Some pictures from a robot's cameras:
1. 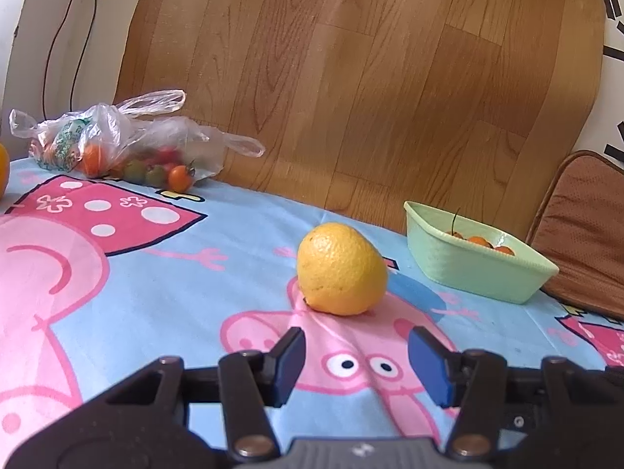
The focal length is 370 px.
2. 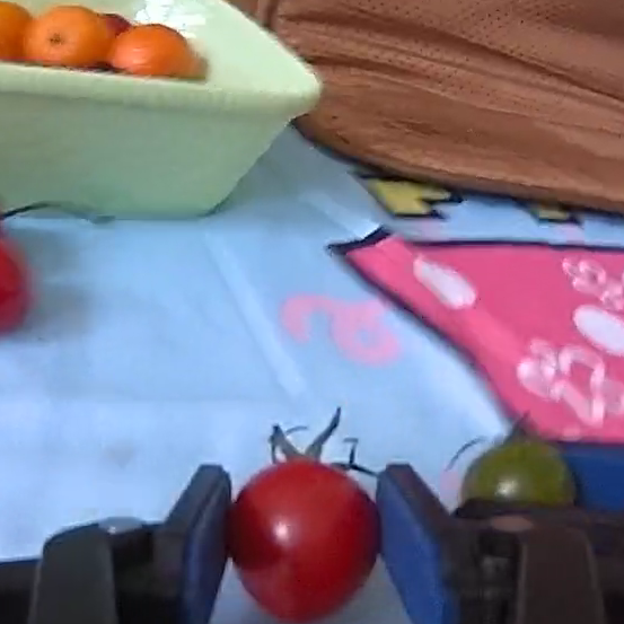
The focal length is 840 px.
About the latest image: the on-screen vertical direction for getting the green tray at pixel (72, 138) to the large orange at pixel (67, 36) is up
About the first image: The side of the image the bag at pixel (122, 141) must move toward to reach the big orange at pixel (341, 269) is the right.
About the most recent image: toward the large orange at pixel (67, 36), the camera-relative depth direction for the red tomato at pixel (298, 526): farther
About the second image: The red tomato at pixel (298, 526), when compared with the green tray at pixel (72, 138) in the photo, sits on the right.
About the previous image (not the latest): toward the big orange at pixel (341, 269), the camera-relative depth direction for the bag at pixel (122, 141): closer
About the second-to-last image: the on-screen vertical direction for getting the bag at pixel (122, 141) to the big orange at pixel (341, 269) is down
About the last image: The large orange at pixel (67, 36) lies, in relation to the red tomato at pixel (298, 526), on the left side of it in the image.
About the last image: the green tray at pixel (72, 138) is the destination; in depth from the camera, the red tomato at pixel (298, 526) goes farther
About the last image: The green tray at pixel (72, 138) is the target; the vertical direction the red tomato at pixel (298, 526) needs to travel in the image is up.
